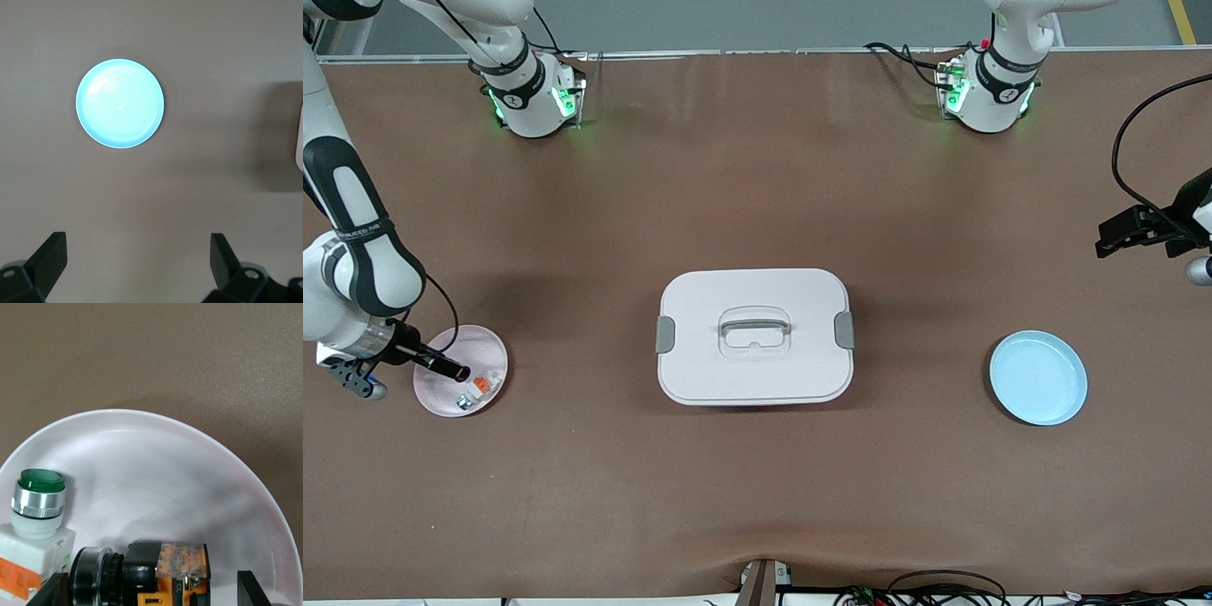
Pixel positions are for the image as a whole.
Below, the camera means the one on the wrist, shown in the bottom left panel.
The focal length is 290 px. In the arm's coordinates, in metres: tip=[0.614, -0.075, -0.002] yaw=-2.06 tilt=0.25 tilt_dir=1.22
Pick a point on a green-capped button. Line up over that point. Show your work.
Green-capped button: at (34, 520)
Going straight down, the gripper lands at: (153, 576)
Gap right in the image ≈ -0.060 m
Gap up in the image ≈ 0.037 m
Image right, in the arm's axes = (cos(yaw), sin(yaw)) = (cos(-2.06), sin(-2.06)) = (-0.470, -0.883)
Image up, in the arm's axes = (-sin(yaw), cos(yaw)) = (0.883, -0.470)
Move = gap right × image right + gap up × image up = -0.060 × (-0.470, -0.883) + 0.037 × (0.883, -0.470) = (0.061, 0.036) m
Goal = tip + move = (0.614, -0.075) + (0.061, 0.036) = (0.675, -0.039) m
Length of the move = √(0.061² + 0.036²) = 0.071 m
Lined up already (within 0.02 m)? 0.071 ≥ 0.02, so no
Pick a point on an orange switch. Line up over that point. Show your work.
Orange switch: at (148, 586)
Going straight down, the gripper lands at: (153, 576)
Gap right in the image ≈ 0.006 m
Gap up in the image ≈ 0.011 m (measured in the arm's xy plane; from this camera angle, the point appears below the landing spot)
Image right, in the arm's axes = (cos(yaw), sin(yaw)) = (cos(-2.06), sin(-2.06)) = (-0.470, -0.883)
Image up, in the arm's axes = (-sin(yaw), cos(yaw)) = (0.883, -0.470)
Move = gap right × image right + gap up × image up = 0.006 × (-0.470, -0.883) + 0.011 × (0.883, -0.470) = (0.007, -0.010) m
Goal = tip + move = (0.614, -0.075) + (0.007, -0.010) = (0.621, -0.085) m
Length of the move = √(0.007² + (-0.010)²) = 0.012 m
Lined up already (within 0.02 m)? 0.012 < 0.02, so yes
